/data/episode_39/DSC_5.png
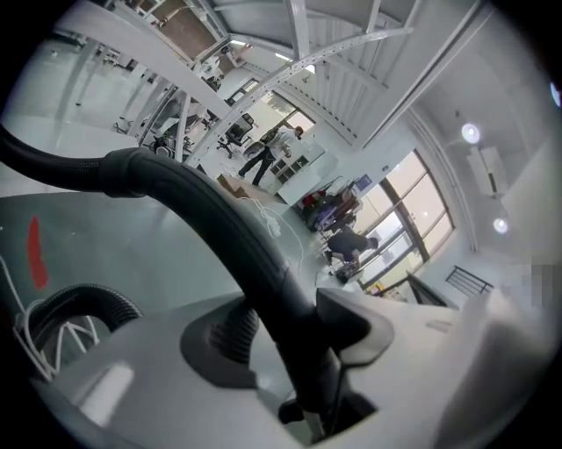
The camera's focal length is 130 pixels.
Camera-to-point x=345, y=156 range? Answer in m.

3.15

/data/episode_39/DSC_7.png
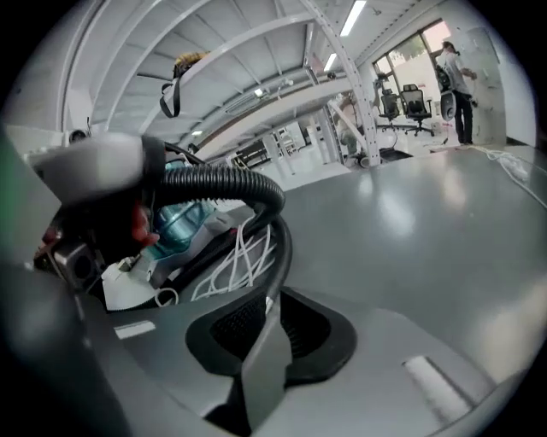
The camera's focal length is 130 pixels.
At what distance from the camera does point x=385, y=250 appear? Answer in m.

0.18

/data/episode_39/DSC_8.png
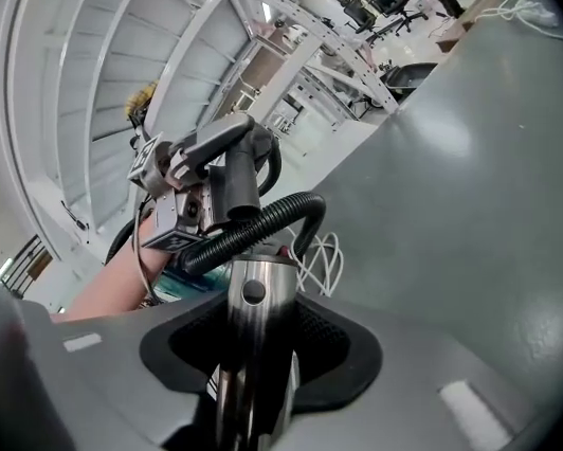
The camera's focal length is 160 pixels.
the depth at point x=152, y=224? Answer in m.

0.15

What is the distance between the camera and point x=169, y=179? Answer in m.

0.15

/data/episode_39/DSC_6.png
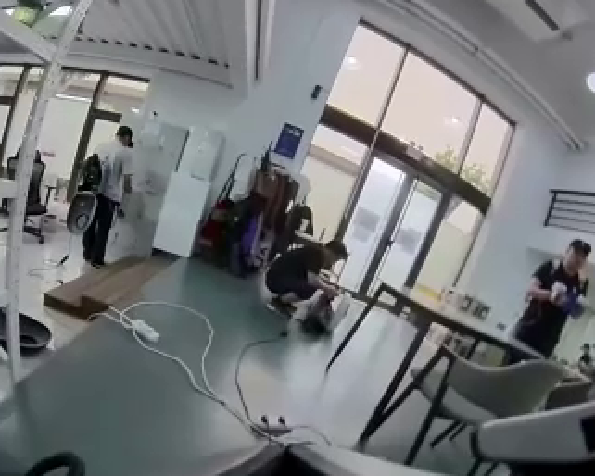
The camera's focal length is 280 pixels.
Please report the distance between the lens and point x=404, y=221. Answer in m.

4.78

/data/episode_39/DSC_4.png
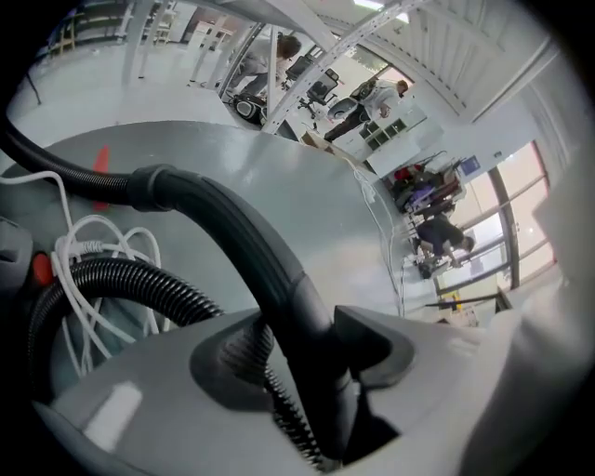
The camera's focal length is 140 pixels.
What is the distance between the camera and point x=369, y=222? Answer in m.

0.68

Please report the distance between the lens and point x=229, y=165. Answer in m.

0.26

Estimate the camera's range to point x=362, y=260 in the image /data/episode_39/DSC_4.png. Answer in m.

0.47

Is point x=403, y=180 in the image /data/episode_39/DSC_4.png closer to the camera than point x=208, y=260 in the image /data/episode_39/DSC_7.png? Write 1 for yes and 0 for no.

0

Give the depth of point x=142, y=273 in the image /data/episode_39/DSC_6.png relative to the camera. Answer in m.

2.55

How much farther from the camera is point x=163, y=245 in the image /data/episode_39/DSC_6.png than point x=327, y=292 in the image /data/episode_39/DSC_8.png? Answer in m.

3.04

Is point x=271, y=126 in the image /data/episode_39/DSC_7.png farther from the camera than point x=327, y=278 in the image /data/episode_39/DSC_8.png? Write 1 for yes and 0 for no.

1

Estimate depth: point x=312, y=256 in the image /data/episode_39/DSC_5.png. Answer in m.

1.48

